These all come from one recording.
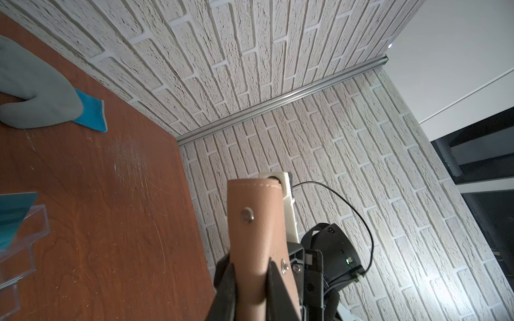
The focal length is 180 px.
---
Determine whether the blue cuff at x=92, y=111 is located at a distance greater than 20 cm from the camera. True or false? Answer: true
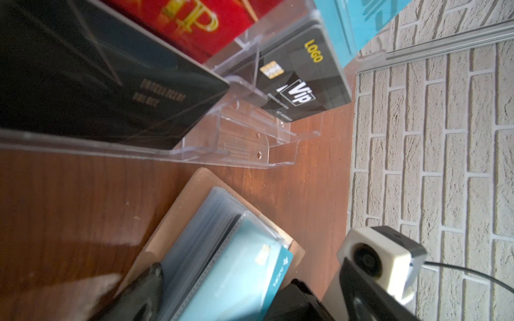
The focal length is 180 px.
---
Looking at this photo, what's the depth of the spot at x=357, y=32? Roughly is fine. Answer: In this image, the depth of the spot at x=357, y=32 is roughly 12 cm.
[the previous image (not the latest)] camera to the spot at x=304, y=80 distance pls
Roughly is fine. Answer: Looking through the camera, the spot at x=304, y=80 is about 76 cm away.
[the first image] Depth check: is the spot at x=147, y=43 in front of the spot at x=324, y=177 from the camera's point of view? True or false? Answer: true
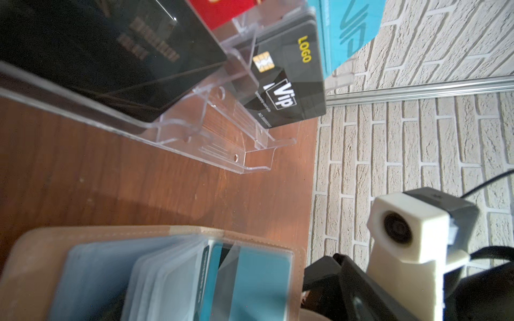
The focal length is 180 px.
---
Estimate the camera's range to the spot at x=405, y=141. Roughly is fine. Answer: Looking through the camera, the spot at x=405, y=141 is about 64 cm away.
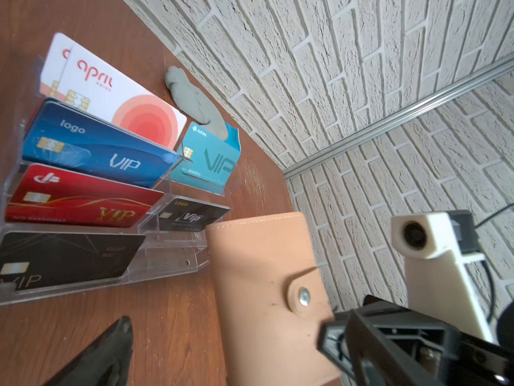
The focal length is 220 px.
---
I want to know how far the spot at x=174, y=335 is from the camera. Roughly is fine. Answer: Measured from the camera, the spot at x=174, y=335 is 22 cm away.
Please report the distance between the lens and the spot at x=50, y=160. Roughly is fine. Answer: The camera's distance to the spot at x=50, y=160 comes out to 12 cm.
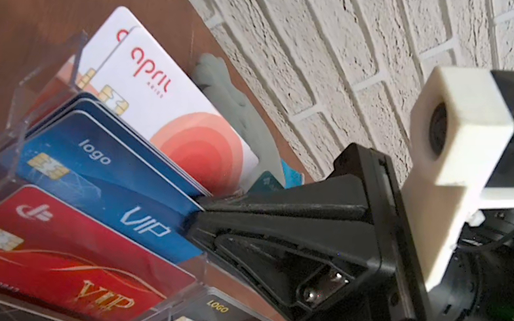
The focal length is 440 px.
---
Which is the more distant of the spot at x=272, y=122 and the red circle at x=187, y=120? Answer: Between the red circle at x=187, y=120 and the spot at x=272, y=122, the one that lies farther from the camera is the spot at x=272, y=122.
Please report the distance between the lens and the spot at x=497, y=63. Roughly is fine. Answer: The depth at the spot at x=497, y=63 is 60 cm.
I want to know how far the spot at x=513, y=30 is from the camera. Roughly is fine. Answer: The depth of the spot at x=513, y=30 is 56 cm.
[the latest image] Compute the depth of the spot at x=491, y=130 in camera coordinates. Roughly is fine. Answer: The range from the camera to the spot at x=491, y=130 is 14 cm.
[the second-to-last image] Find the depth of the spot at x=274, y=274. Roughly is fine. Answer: Relative to the camera, the spot at x=274, y=274 sits at a depth of 14 cm.
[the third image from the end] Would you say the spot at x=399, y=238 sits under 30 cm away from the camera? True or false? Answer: true
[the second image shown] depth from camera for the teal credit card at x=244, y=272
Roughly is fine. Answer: The teal credit card at x=244, y=272 has a depth from the camera of 10 cm.
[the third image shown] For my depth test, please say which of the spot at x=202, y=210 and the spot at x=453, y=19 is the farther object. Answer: Of the spot at x=202, y=210 and the spot at x=453, y=19, the one with the larger depth is the spot at x=453, y=19.
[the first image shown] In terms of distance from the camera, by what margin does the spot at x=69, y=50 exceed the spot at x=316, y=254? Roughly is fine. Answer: From the viewpoint, the spot at x=69, y=50 is farther than the spot at x=316, y=254 by approximately 16 cm.
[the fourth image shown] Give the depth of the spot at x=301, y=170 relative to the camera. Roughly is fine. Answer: The spot at x=301, y=170 is at a depth of 91 cm.
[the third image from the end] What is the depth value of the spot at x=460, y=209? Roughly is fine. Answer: The distance from the camera to the spot at x=460, y=209 is 10 cm.
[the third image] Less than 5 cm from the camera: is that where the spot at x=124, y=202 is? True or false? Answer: false
